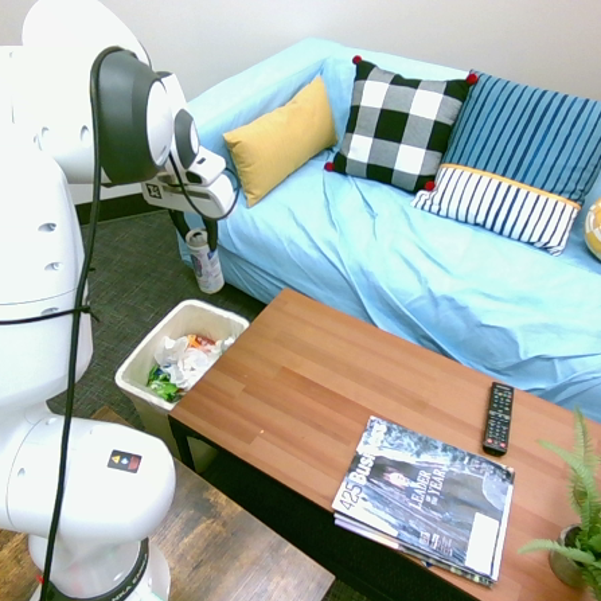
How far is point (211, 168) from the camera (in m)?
0.931
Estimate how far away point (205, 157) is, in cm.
94.5
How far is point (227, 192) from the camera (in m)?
0.966
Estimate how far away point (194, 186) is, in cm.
94.8
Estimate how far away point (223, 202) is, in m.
0.961
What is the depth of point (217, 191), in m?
0.943
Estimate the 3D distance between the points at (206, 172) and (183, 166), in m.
0.093
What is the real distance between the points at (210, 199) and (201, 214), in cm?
6.0
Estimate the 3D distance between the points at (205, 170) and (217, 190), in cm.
4.0
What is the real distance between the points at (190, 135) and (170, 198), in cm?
21.7
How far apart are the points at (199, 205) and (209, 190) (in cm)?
5.8
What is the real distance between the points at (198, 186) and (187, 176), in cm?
2.5
